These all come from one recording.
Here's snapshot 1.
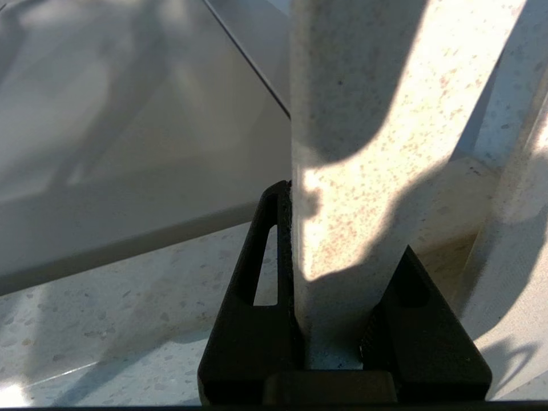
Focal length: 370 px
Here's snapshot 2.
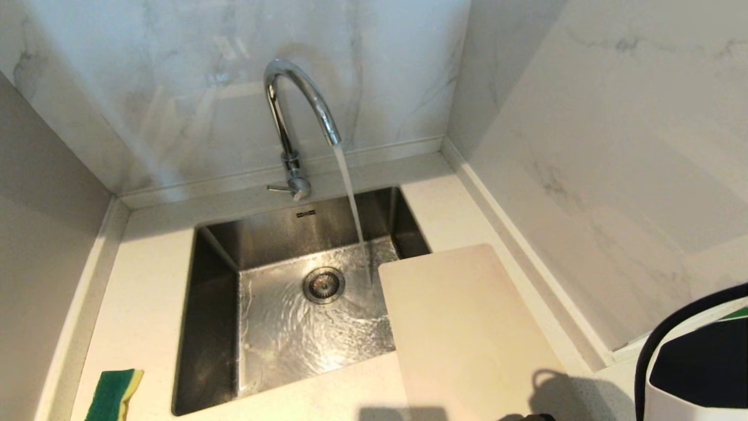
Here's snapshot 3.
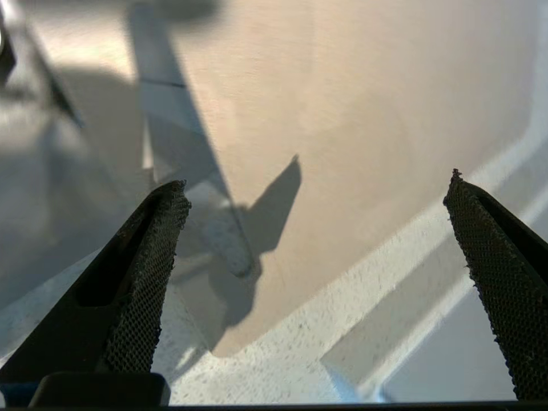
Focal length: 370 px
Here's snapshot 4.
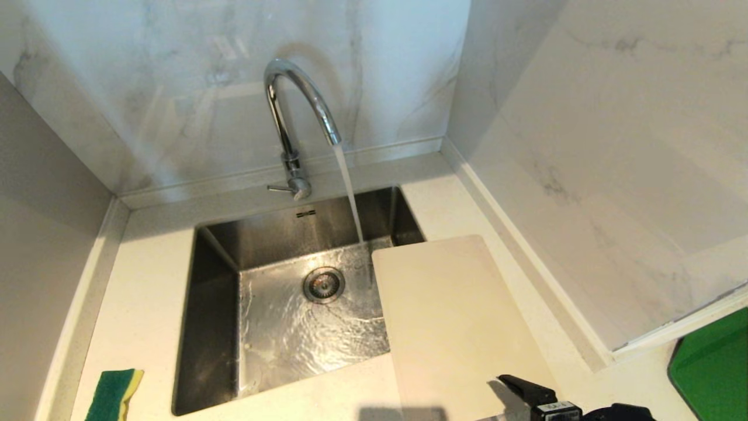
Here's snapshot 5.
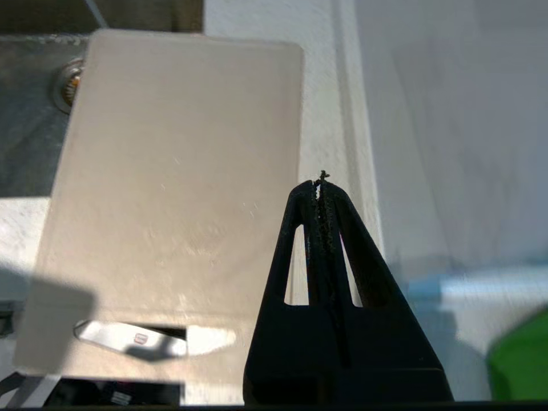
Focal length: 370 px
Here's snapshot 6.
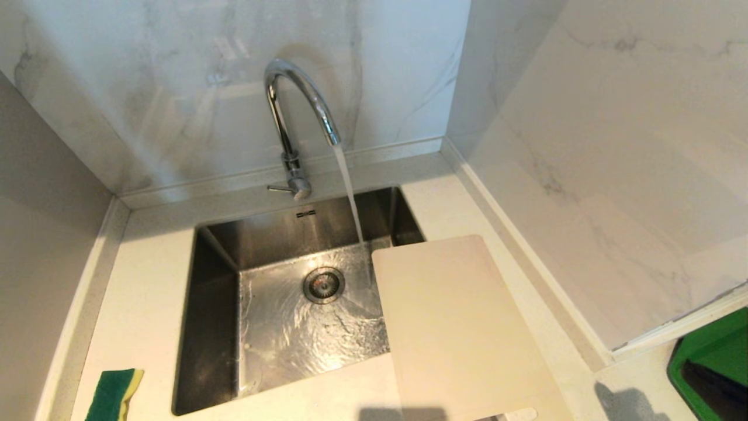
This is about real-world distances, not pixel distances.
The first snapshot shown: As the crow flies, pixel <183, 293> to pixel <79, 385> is 0.04 metres.
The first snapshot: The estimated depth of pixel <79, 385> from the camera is 0.12 metres.
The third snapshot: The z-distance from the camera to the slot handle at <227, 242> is 0.21 metres.
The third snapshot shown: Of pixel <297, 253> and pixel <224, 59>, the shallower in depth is pixel <224, 59>.
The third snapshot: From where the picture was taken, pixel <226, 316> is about 0.23 metres away.
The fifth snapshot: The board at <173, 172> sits 0.39 metres from the camera.
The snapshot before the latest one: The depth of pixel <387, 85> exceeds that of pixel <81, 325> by 0.07 metres.
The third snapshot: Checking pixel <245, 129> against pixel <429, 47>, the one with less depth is pixel <245, 129>.
